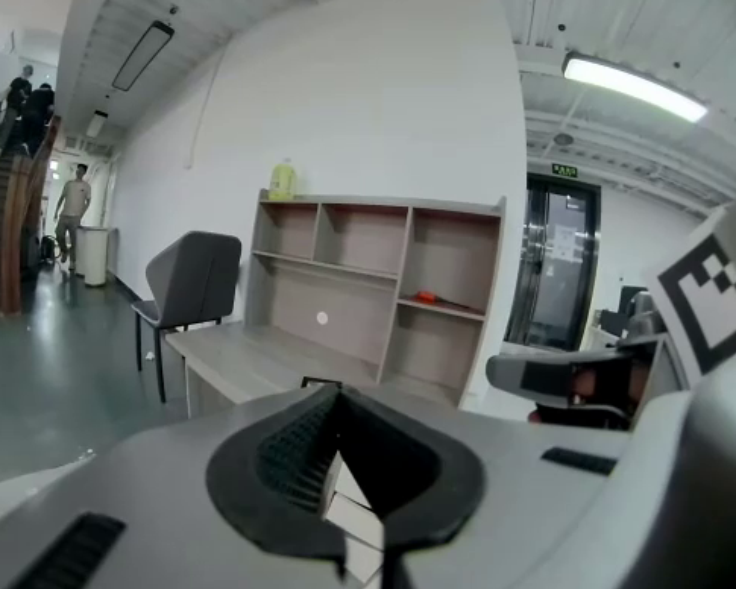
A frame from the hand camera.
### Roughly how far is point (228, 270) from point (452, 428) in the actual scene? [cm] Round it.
Close to 107 centimeters.

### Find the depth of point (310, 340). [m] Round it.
That's 0.93 meters.

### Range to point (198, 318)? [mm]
That's 842 millimeters.

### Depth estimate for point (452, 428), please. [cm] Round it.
I'd estimate 7 centimeters.

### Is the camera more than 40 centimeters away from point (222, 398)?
yep

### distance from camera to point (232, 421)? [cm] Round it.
The depth is 7 centimeters.

